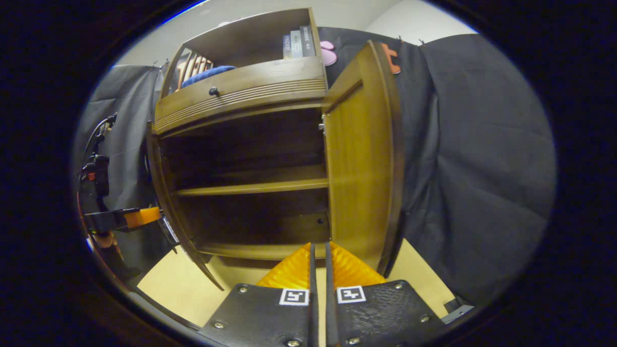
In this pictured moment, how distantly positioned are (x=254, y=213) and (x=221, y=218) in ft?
0.556

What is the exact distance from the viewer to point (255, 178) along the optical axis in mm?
465

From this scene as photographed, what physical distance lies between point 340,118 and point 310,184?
20.3cm

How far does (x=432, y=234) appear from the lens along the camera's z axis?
2.566 feet

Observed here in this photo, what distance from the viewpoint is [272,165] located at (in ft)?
1.969

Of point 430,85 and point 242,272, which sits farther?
point 430,85

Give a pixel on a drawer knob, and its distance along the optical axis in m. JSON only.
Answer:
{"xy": [213, 91], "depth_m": 0.280}

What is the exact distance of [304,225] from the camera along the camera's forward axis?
0.617 metres

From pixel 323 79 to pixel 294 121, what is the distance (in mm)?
273

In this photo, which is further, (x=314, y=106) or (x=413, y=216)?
(x=413, y=216)

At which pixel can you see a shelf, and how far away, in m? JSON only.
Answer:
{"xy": [253, 186], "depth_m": 0.395}

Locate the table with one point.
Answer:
(167,281)

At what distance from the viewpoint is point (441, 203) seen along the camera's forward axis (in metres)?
0.728

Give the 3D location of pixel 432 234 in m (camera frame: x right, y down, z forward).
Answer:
(0.838, 0.465, 0.787)

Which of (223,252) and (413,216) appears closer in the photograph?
(223,252)

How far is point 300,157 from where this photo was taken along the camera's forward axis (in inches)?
23.57

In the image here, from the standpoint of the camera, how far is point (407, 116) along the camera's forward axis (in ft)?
2.262

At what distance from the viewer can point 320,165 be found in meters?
0.557

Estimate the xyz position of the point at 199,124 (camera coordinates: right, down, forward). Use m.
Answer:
(-0.270, -0.139, 0.317)

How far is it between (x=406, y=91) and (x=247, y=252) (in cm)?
109.6
